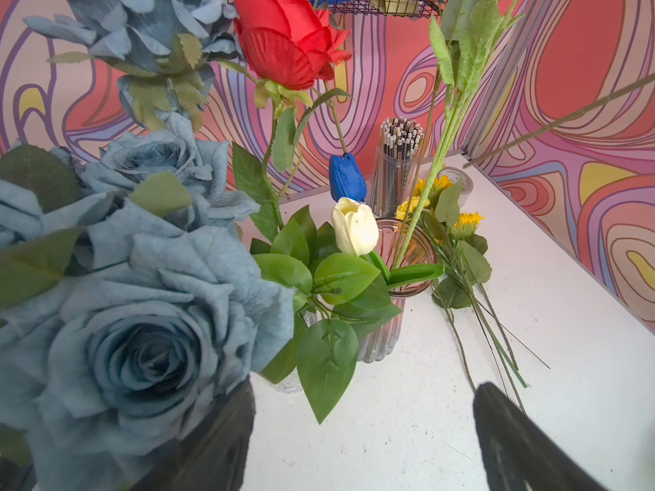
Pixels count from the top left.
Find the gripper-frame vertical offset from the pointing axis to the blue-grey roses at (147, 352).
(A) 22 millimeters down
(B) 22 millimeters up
B
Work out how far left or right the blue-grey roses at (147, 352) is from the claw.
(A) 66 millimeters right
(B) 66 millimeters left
B
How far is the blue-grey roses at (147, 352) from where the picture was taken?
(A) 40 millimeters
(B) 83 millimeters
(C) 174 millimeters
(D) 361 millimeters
B
